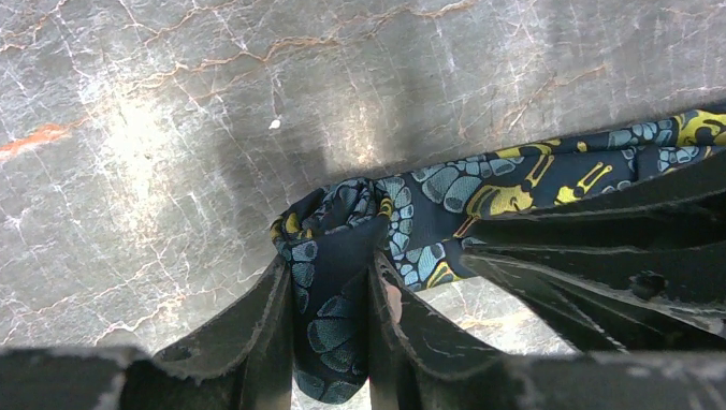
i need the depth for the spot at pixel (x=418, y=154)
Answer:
roughly 212 millimetres
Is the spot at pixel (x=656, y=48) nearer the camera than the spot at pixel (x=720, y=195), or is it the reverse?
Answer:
the spot at pixel (x=720, y=195)
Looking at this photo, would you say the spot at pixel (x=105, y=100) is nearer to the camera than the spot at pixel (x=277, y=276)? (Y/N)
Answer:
N
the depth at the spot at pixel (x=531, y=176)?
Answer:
roughly 218 millimetres
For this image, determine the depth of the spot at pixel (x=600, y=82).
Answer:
roughly 229 millimetres
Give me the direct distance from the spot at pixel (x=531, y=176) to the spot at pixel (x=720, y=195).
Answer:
roughly 91 millimetres
